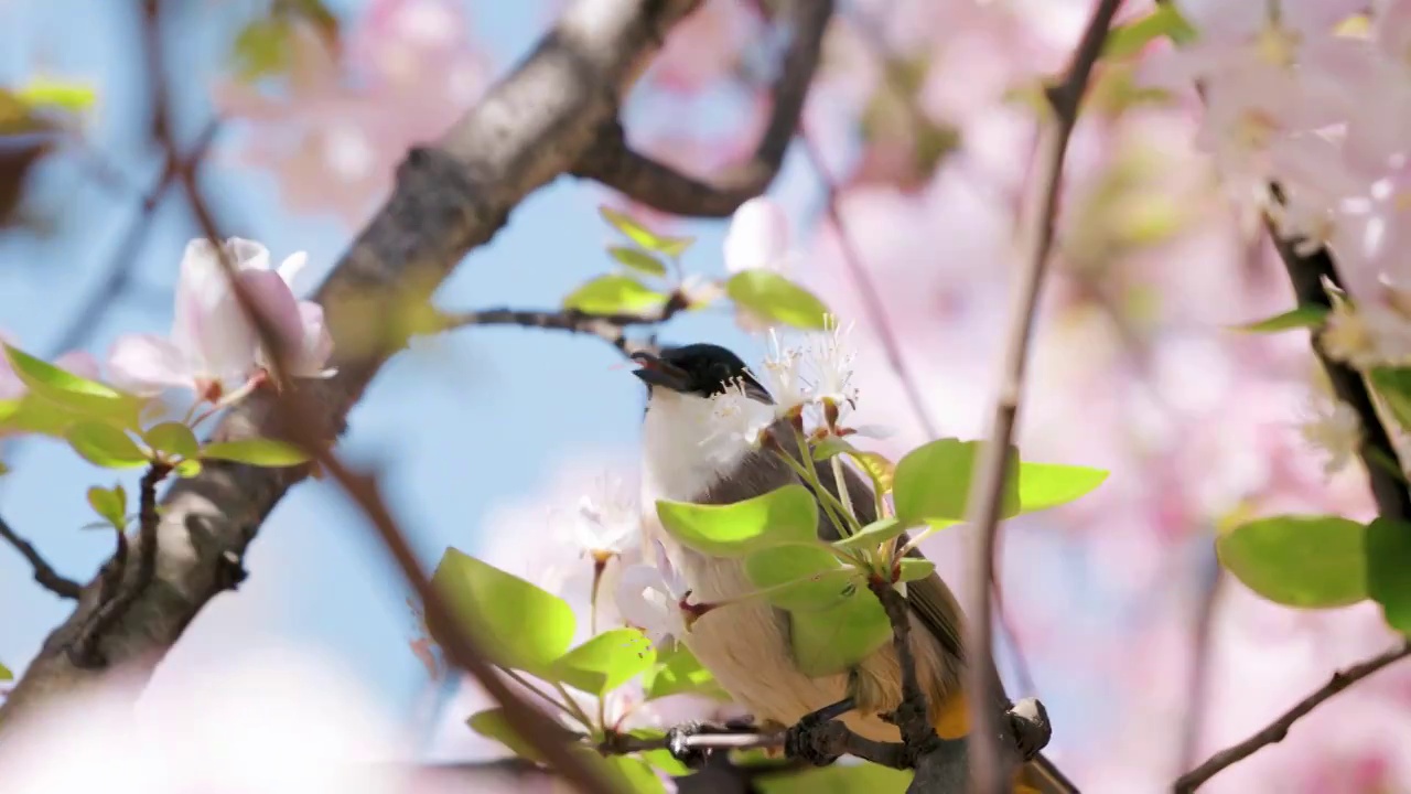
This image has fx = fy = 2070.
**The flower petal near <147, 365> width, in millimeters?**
15mm

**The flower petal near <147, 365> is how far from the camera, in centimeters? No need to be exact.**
51cm

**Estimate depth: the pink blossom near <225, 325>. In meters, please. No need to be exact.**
0.51m

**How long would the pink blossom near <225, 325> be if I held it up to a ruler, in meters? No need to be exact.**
0.05m

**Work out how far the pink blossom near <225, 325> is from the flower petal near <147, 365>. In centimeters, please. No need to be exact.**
2cm

